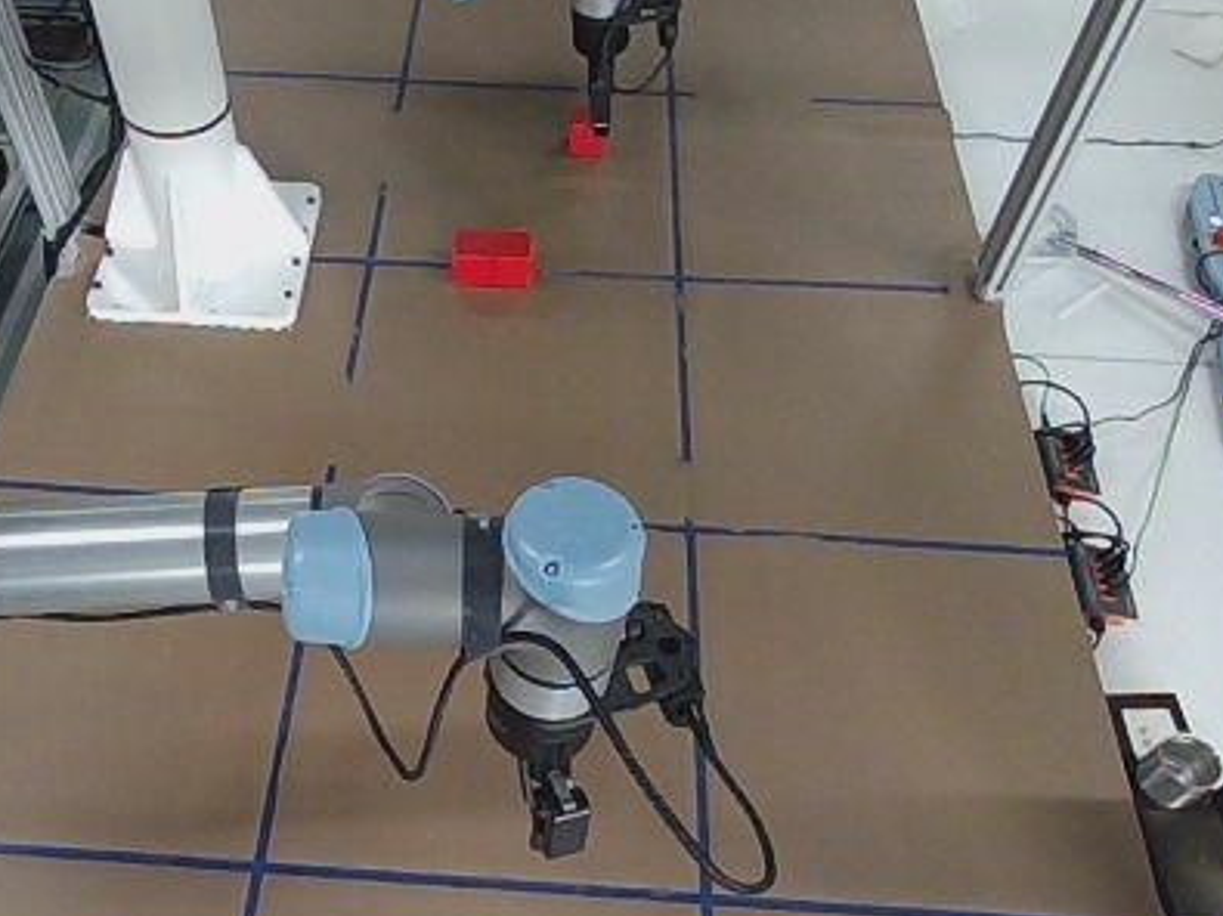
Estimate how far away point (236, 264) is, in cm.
142.9
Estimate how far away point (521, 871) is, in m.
1.021
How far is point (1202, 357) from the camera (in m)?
1.527
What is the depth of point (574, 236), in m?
1.511
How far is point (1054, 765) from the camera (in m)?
1.082
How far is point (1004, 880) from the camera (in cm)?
101.5
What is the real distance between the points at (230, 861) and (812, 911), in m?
0.518
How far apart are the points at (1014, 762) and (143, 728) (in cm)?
83.0
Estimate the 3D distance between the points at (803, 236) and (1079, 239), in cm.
45.4
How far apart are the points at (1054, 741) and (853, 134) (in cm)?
95.1
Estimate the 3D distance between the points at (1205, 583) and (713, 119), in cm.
89.8
